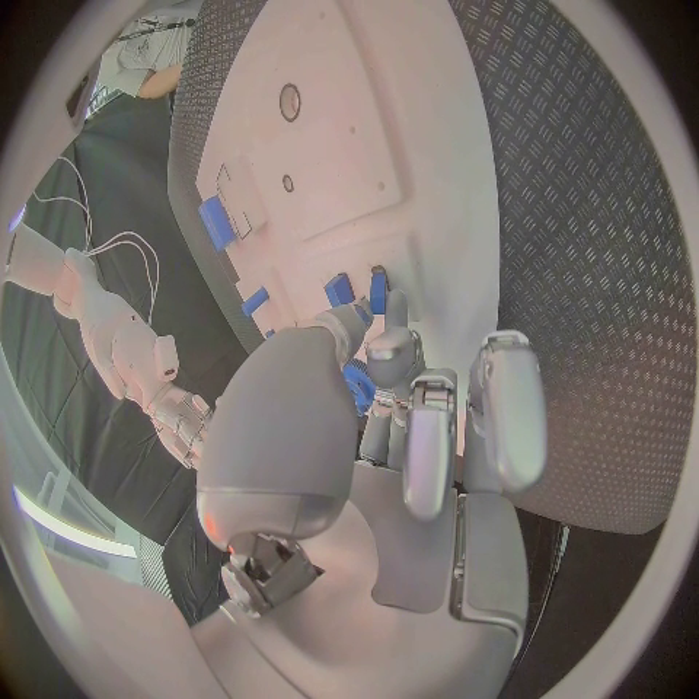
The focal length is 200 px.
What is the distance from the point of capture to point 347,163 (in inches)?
4.03

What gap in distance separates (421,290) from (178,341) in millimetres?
1355

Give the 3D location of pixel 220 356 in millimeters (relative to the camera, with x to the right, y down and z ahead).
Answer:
(-859, 23, 1117)

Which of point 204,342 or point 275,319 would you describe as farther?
point 204,342

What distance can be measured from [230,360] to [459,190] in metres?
1.359

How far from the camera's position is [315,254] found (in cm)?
16.9

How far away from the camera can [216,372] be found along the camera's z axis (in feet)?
3.487

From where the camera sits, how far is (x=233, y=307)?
0.464 m

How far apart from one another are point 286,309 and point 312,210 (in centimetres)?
13.5

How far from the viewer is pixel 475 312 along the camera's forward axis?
0.113 m

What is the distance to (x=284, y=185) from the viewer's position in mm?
139

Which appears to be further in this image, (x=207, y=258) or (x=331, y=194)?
(x=207, y=258)

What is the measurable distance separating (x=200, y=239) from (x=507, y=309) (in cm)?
61.5

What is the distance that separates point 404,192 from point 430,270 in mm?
42

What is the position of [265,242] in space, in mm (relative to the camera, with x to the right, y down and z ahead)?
(-104, -105, 209)

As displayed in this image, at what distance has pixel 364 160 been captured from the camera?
0.096m

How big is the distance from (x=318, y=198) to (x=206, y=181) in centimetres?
26.8

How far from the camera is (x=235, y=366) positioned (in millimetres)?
1136

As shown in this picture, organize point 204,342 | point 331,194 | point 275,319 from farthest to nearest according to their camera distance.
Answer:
point 204,342 → point 275,319 → point 331,194

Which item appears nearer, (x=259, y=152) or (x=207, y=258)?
(x=259, y=152)

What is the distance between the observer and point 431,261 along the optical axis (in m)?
0.114

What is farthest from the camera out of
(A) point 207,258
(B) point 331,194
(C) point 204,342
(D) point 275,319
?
(C) point 204,342

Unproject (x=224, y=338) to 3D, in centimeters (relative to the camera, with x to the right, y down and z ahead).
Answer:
(-84.5, -6.9, 114.6)
